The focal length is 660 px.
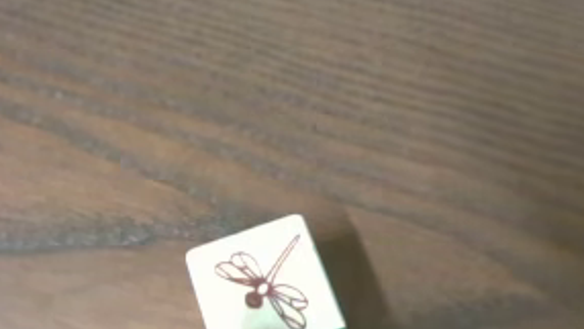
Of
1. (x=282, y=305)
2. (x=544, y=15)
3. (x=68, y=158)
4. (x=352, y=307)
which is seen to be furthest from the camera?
(x=544, y=15)

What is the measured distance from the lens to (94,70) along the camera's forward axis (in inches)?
8.62

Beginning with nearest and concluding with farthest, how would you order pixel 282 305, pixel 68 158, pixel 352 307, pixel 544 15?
pixel 282 305
pixel 352 307
pixel 68 158
pixel 544 15

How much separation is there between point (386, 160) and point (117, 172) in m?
0.080

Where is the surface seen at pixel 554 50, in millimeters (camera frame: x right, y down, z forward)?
(92, -40, 222)

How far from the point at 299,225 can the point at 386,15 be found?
0.099 metres

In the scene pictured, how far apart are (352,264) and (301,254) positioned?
1.32 inches

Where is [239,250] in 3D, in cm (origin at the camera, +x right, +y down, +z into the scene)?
(-1.2, 2.0, 16.1)

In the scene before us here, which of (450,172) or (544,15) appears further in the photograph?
(544,15)

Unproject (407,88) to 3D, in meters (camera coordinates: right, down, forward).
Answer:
(0.038, -0.025, 0.215)

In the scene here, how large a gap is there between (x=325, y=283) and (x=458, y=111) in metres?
0.084

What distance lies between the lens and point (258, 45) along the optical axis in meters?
0.223

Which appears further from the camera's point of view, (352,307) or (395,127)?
(395,127)

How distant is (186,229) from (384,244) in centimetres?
5.7

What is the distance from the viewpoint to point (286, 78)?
0.217 m

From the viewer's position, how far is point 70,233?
0.639 feet

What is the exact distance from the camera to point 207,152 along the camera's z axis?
0.206 metres

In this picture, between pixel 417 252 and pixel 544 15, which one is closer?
pixel 417 252

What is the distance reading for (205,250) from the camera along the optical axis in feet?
0.531

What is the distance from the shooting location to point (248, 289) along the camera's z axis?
15.8 cm

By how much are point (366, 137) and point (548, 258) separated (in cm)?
6.6

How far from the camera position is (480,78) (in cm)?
21.7

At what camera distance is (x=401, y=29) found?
226 mm
